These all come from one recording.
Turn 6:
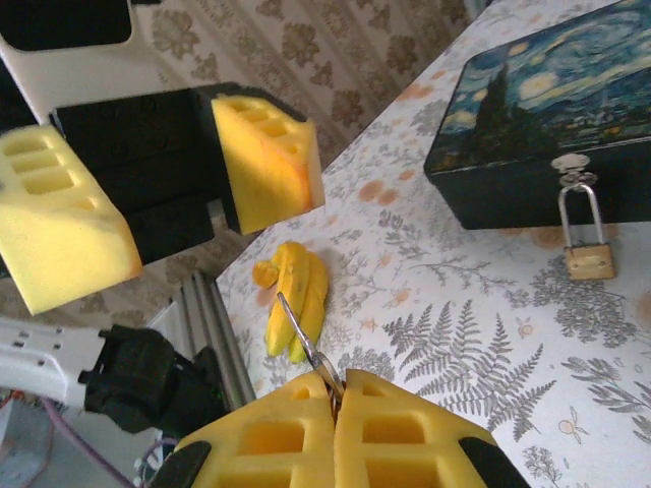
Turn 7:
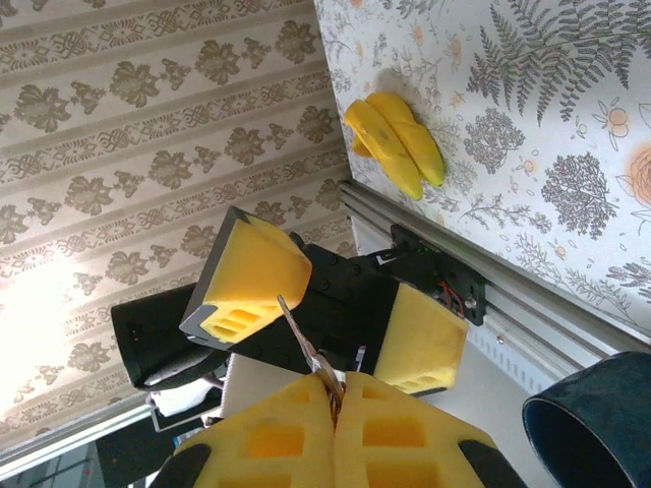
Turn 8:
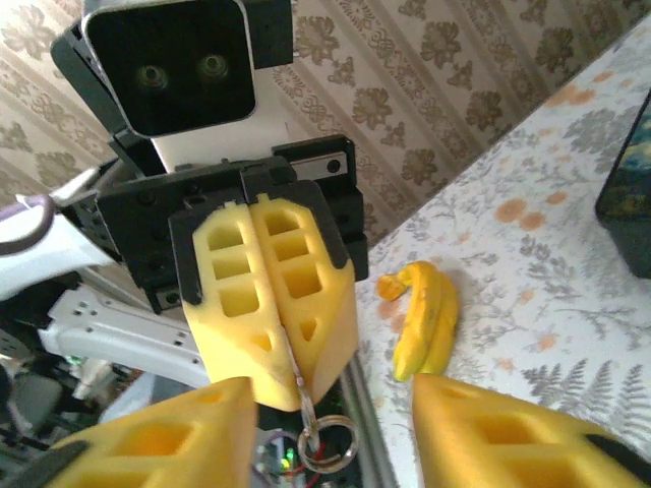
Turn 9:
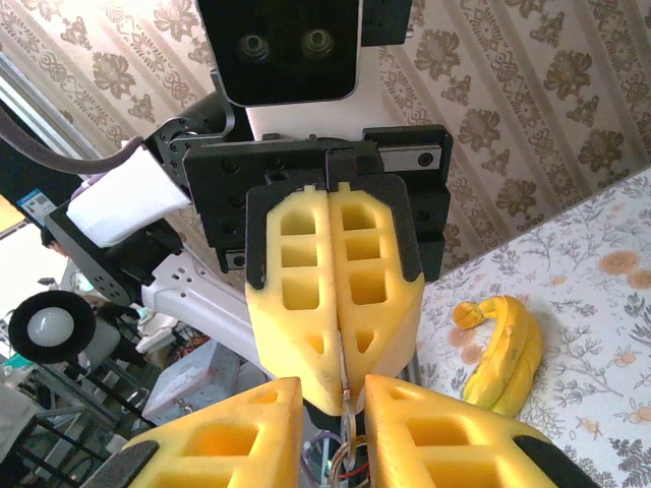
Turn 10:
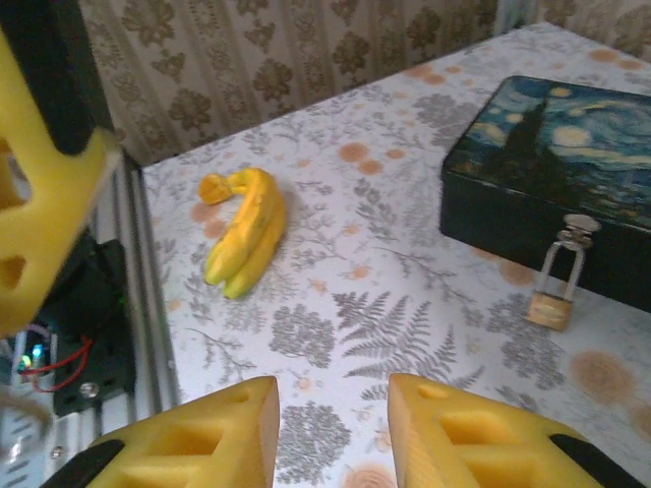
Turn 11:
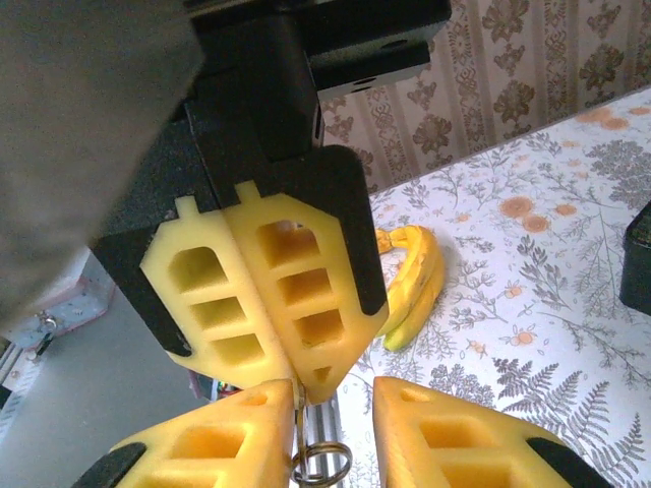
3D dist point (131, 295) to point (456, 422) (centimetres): 6.7
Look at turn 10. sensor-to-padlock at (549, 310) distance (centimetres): 31.9
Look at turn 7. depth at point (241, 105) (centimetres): 68.1
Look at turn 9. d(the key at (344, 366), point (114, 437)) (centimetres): 336.3
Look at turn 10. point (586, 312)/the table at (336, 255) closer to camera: point (586, 312)
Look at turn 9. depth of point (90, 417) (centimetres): 296.3
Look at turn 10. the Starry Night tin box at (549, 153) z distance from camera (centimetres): 34.1
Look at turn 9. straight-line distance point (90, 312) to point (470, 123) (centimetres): 73.8
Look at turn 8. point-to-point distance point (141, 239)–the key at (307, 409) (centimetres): 9.1
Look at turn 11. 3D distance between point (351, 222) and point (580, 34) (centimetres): 72.7
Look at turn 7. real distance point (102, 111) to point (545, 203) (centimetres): 63.2
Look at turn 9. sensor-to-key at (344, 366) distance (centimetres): 10.1
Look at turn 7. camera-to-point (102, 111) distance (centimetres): 61.5
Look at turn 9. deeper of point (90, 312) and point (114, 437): point (114, 437)
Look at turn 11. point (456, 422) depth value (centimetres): 7.1
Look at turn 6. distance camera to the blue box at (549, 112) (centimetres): 30.9
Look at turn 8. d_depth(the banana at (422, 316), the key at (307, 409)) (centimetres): 31.1
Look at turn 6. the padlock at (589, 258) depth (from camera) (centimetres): 28.9
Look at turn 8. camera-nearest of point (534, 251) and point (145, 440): point (145, 440)
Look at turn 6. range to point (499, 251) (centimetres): 36.4
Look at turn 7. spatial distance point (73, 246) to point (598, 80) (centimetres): 74.5
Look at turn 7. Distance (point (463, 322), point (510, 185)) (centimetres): 21.7
